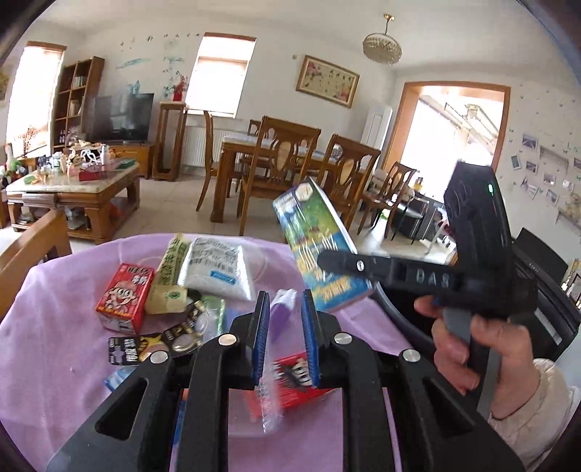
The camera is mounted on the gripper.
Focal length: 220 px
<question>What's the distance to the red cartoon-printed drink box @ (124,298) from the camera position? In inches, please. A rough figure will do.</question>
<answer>8 inches</answer>
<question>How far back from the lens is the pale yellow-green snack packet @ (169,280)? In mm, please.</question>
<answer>243 millimeters</answer>
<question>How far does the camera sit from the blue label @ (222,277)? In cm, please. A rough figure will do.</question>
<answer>28 centimeters</answer>
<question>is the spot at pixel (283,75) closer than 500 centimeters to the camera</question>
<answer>Yes</answer>
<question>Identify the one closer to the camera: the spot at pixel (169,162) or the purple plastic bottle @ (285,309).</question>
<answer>The purple plastic bottle @ (285,309)</answer>
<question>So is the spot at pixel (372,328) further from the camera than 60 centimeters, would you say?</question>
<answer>No</answer>
